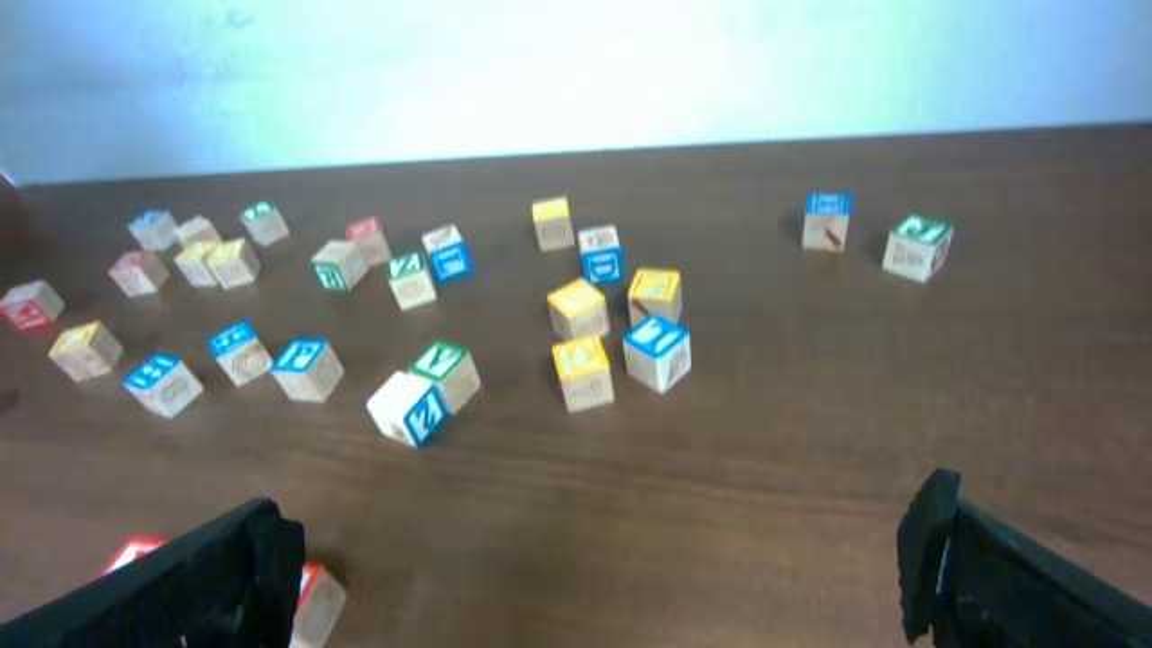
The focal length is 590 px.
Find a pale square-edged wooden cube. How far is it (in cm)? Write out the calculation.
Position in the image: (85, 351)
Edges: (66, 329), (108, 371)
Span in the image = sqrt((108 - 66)^2 + (371 - 329)^2) = 59 px
Real span ≈ 4.7 cm
Distance from the camera = focal length * real span / span in the image = 590 * 4.7 / 59 = 47.0 cm
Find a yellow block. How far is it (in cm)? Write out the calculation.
Position in the image: (582, 359)
Edges: (557, 363), (603, 350)
Span in the image = sqrt((603 - 557)^2 + (363 - 350)^2) = 48 px
Real span ≈ 2.9 cm
Distance from the camera = focal length * real span / span in the image = 590 * 2.9 / 48 = 35.6 cm
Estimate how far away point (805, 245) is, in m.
0.452
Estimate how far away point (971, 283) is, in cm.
39.3
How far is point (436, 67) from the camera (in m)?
0.616
